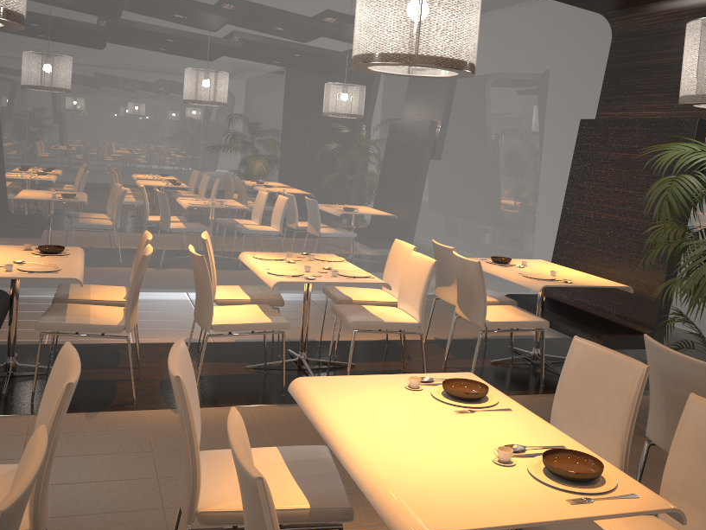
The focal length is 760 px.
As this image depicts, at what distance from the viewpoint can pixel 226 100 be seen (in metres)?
7.22

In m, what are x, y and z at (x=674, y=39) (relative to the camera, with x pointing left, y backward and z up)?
(-2.55, -5.92, 1.79)

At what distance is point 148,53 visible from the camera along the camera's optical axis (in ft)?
22.7

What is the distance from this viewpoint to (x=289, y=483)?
2.61 m

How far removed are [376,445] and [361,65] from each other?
2.04m

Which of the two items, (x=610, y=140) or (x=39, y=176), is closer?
(x=610, y=140)

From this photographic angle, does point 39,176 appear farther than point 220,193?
No

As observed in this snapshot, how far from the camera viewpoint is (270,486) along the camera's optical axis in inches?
102

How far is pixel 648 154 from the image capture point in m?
5.82

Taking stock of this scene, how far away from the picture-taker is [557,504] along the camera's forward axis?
203 cm

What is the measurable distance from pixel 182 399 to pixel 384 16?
6.73 ft

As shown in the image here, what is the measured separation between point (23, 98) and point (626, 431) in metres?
5.81

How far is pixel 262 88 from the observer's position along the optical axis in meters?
7.30

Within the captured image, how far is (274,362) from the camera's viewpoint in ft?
17.8

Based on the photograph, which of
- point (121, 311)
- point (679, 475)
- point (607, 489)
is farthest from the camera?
point (121, 311)

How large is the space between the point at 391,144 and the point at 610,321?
2.99 m

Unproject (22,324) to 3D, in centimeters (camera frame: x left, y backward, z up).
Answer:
(257, -604, -46)

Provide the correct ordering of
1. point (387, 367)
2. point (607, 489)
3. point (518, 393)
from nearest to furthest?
point (607, 489), point (518, 393), point (387, 367)

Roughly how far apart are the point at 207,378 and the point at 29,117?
3.22 m

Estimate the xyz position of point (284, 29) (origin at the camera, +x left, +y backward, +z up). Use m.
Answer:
(0.67, -7.27, 2.29)

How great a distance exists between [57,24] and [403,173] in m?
3.62

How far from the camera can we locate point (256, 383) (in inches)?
200

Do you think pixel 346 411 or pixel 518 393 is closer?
pixel 346 411
